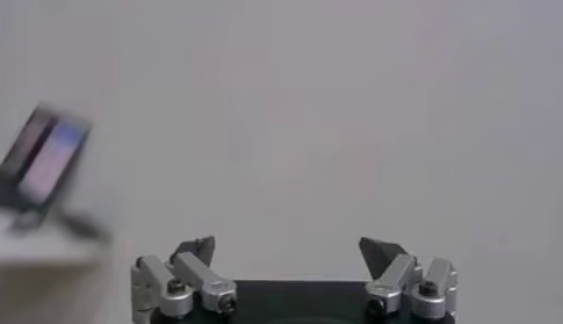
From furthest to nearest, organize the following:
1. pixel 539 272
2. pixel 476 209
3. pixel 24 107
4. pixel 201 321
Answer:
pixel 24 107, pixel 476 209, pixel 539 272, pixel 201 321

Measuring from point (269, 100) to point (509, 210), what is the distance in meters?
0.403

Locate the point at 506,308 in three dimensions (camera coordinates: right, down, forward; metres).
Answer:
(0.245, 0.159, 0.421)

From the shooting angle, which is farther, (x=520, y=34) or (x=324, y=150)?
(x=324, y=150)

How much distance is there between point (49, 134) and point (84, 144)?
0.484ft

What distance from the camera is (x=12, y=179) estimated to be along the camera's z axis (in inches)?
40.96

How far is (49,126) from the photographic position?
1045 millimetres

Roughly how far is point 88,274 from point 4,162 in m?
0.531

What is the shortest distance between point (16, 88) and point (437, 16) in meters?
1.276

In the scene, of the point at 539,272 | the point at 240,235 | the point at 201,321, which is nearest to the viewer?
the point at 201,321

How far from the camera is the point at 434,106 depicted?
0.516 metres

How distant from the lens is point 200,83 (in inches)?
31.04

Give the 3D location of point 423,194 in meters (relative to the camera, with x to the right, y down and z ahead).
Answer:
(0.183, 0.042, 0.497)

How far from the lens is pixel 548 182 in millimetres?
425

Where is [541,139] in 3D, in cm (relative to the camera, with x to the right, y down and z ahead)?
(29.6, -2.5, 43.8)

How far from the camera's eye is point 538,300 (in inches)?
16.04

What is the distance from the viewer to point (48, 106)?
109.4 cm

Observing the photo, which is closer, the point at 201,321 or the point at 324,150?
the point at 201,321

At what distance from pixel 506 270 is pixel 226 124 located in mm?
496

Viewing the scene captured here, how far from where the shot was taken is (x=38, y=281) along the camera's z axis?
0.952 metres

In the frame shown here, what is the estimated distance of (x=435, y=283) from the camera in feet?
0.525

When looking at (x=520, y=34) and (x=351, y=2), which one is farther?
(x=351, y=2)

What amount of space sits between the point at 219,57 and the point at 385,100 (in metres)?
0.376
